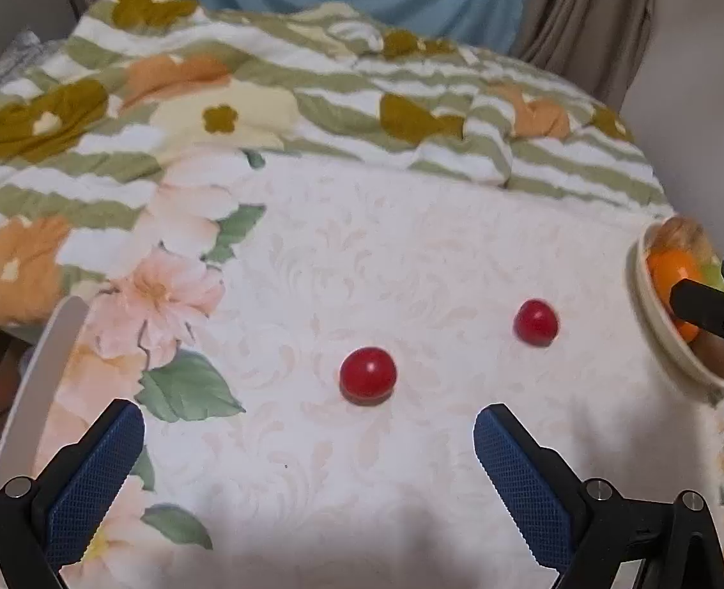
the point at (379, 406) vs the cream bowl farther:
cream bowl
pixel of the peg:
no peg in view
